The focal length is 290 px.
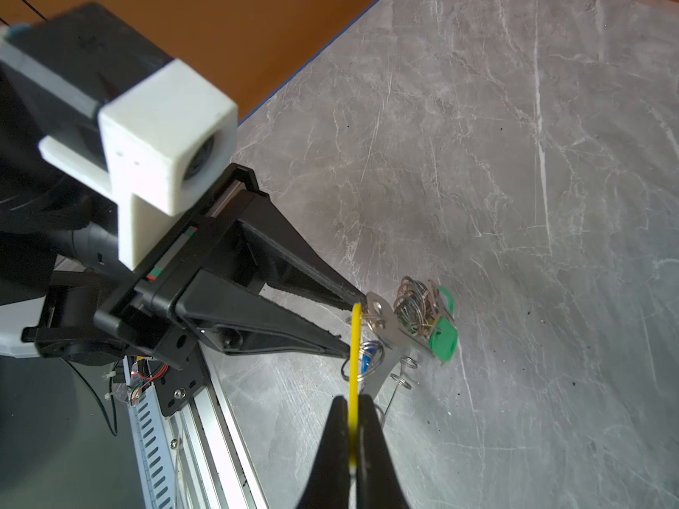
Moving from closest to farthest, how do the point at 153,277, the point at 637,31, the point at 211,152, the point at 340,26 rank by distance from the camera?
the point at 211,152 < the point at 153,277 < the point at 637,31 < the point at 340,26

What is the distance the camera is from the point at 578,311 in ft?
0.86

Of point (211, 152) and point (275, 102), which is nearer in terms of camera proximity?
point (211, 152)

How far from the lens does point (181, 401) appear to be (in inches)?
14.61

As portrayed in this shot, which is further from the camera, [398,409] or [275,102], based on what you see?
[275,102]

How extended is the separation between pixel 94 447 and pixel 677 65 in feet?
2.74

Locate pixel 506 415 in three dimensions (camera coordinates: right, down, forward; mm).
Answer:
(152, 136, 256)

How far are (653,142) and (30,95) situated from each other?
0.47m

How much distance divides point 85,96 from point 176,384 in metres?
0.39

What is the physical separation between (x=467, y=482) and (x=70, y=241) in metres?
0.34

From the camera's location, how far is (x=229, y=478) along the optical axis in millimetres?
328

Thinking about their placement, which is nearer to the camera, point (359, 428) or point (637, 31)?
point (359, 428)

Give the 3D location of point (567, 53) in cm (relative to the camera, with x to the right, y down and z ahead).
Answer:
(29.7, -24.5, 35.1)

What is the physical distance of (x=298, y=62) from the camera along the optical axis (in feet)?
1.81

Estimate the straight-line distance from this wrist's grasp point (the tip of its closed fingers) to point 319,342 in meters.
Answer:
0.05

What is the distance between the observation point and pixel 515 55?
0.38m

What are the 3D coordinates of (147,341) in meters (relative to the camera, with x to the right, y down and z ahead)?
(-0.089, 0.037, 0.138)

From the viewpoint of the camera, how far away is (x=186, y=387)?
14.79 inches

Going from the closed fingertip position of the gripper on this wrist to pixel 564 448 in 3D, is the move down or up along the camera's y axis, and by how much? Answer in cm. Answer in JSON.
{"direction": "down", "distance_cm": 10.5}

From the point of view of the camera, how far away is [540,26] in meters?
0.38

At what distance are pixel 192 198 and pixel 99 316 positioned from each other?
6.8 centimetres

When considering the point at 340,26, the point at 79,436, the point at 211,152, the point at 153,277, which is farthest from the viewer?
the point at 340,26

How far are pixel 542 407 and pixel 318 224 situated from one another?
1.002 feet

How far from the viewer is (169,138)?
0.08 m

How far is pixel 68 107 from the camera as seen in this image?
73 mm

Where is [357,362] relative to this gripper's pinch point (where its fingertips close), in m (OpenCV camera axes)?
(0.002, -0.015, -0.002)

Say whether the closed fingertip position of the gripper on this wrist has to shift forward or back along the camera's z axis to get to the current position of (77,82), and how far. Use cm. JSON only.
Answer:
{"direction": "back", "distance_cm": 2.5}
